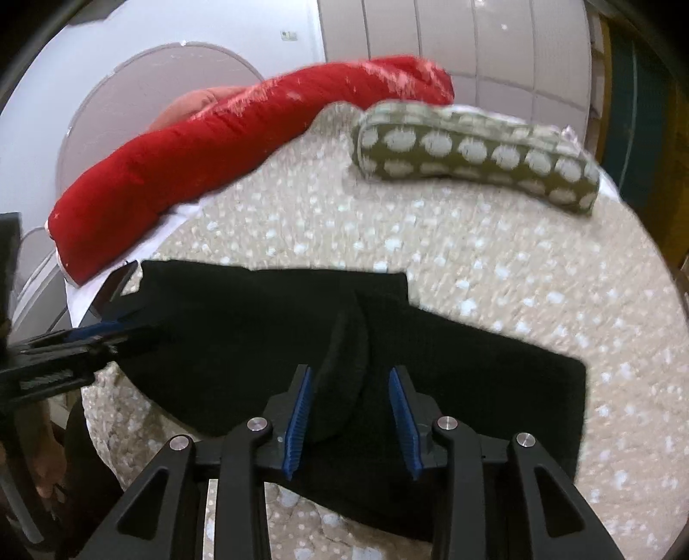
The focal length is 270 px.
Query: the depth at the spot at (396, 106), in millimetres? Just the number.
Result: 353
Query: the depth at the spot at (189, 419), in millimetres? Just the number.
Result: 143
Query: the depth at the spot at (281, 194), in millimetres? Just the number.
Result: 385
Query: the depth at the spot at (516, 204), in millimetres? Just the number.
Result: 294
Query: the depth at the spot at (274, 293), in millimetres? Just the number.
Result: 193
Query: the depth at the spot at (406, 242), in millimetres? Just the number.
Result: 260
